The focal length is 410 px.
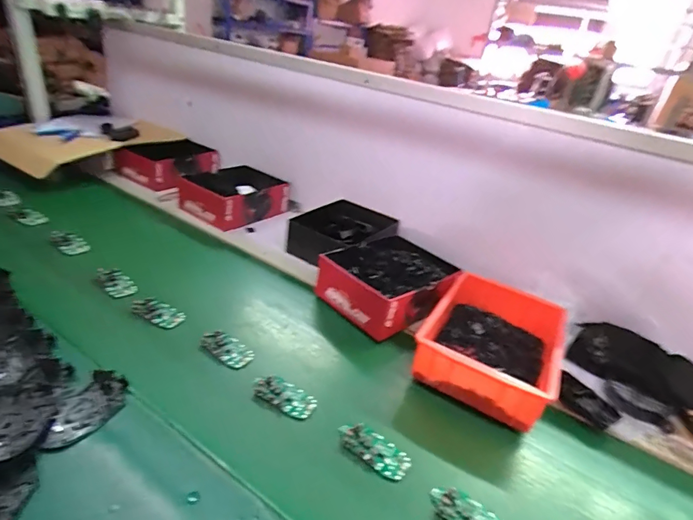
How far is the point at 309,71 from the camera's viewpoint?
1101mm

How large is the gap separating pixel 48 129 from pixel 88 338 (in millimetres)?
886

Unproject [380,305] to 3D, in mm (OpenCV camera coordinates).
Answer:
(61, 81, 725)

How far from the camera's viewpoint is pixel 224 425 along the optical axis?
58.0 centimetres

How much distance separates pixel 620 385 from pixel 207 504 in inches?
26.92

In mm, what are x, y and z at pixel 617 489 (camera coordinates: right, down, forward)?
(369, 313, 560)

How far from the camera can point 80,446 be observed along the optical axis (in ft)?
1.647

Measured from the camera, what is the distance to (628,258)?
2.570ft

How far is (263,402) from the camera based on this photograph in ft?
1.982

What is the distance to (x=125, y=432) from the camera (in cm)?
53.0

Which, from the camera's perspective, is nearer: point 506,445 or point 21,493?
point 21,493

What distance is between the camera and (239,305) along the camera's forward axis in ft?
2.702

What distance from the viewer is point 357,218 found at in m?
1.028

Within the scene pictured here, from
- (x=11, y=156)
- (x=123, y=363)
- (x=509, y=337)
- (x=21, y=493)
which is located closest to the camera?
(x=21, y=493)

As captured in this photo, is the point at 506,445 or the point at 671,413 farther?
the point at 671,413

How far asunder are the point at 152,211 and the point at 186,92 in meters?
0.459

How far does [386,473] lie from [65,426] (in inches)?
16.13

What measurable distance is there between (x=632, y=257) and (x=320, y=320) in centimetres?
60.8

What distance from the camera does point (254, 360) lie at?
67.0 centimetres

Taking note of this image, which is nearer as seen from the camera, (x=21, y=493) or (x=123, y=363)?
(x=21, y=493)

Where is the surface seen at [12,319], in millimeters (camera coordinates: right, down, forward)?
(-532, 95, 654)

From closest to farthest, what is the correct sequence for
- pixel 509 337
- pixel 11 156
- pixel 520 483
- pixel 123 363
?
pixel 520 483 → pixel 123 363 → pixel 509 337 → pixel 11 156

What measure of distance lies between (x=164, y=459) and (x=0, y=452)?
0.172 meters
